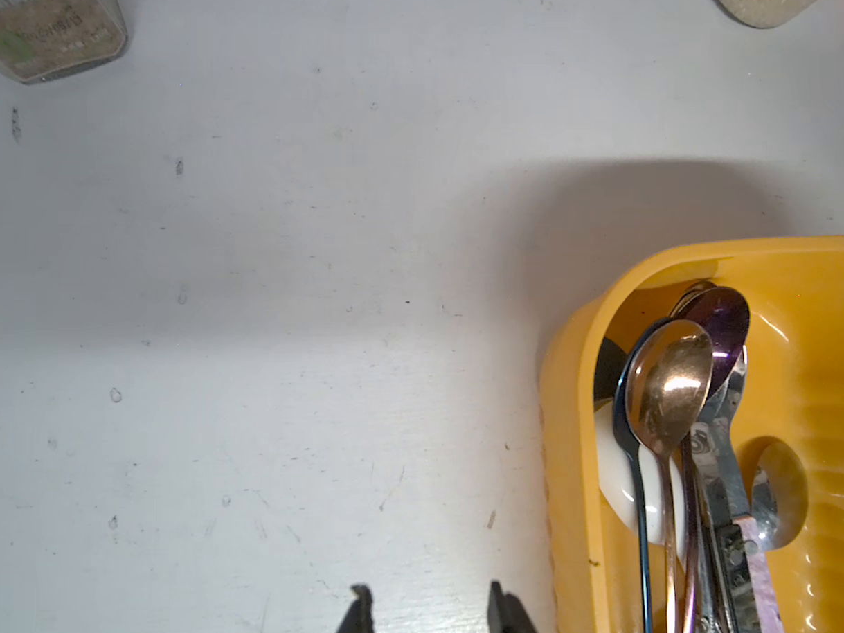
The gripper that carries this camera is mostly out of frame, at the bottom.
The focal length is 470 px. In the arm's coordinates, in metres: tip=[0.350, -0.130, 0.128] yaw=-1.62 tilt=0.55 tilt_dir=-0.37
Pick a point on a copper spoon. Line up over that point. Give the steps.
Copper spoon: at (672, 392)
Where the gripper would land: (383, 487)
Offset right in the image ≈ 0.117 m
Offset up in the image ≈ 0.040 m
Image right, in the arm's axes = (cos(yaw), sin(yaw)) = (cos(-1.62), sin(-1.62)) = (-0.049, -0.999)
Image up, in the arm's axes = (-sin(yaw), cos(yaw)) = (0.999, -0.049)
Move = offset right × image right + offset up × image up = 0.117 × (-0.049, -0.999) + 0.040 × (0.999, -0.049) = (0.034, -0.119) m
Target = tip + move = (0.350, -0.130) + (0.034, -0.119) = (0.384, -0.249) m
Distance to move = √(0.034² + (-0.119)²) = 0.124 m
Lined up before the move (within 0.02 m)? 0.124 ≥ 0.02, so no
